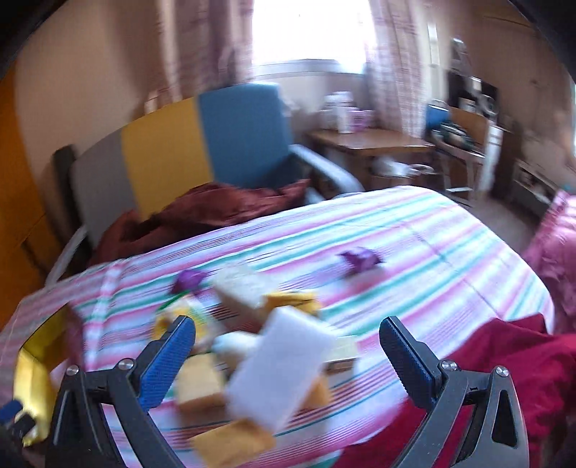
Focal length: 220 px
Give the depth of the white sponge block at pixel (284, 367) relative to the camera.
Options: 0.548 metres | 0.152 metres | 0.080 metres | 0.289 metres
0.152 metres

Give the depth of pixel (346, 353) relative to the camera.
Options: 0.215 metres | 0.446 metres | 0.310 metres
0.215 metres

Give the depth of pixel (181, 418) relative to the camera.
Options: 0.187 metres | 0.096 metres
0.187 metres

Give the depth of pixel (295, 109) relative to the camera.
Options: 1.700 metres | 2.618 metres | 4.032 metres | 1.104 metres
1.104 metres

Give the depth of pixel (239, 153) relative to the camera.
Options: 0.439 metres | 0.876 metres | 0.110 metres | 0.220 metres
0.876 metres

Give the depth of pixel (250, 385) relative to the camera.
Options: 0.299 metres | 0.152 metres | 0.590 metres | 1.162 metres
0.152 metres

